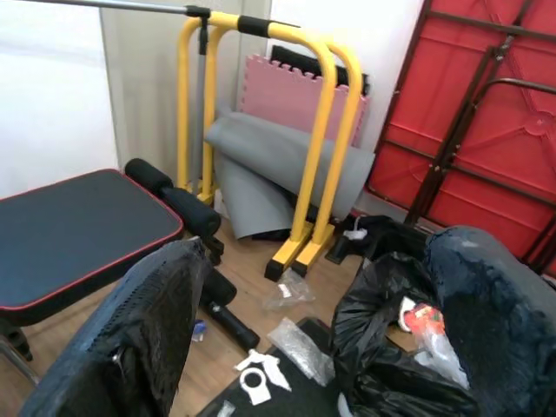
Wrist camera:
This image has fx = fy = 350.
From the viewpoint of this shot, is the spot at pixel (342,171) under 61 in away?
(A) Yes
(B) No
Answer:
A
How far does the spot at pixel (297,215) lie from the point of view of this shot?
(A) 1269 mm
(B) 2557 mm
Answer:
A
